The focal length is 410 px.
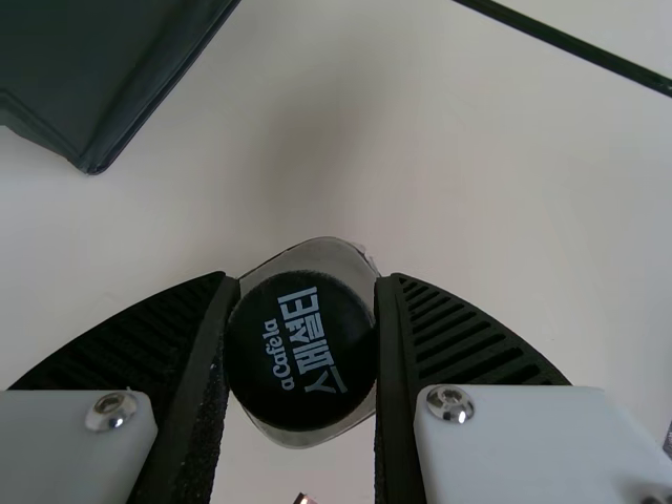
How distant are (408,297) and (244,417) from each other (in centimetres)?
19.0

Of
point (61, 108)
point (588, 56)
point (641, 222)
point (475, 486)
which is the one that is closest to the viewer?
point (475, 486)

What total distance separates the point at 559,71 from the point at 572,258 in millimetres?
154

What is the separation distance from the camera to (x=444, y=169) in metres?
0.303

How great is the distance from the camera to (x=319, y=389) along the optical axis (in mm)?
102

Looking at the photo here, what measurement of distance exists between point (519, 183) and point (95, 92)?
1.000 ft

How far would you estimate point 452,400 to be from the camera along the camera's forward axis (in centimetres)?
6.9

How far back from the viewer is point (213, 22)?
1.087 feet

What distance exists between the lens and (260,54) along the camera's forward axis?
12.89 inches

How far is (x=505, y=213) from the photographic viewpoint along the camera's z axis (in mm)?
294

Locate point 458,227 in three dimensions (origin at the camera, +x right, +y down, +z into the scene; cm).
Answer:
(8.7, -1.3, 29.1)

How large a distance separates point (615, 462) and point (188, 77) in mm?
348

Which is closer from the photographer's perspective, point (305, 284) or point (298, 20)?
point (305, 284)

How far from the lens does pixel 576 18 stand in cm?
33.9

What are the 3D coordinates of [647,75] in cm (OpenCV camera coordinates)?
(25.0, -13.7, 32.6)

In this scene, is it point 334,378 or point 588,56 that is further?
point 588,56

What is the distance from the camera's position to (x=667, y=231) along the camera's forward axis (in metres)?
0.292

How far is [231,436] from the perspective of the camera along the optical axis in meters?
0.255

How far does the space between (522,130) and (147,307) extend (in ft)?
0.987

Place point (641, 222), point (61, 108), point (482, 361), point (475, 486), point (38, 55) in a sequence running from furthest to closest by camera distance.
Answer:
point (641, 222)
point (61, 108)
point (38, 55)
point (482, 361)
point (475, 486)

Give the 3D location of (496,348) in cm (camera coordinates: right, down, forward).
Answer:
(3.5, 2.2, 8.8)

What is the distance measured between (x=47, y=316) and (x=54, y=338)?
0.016 m
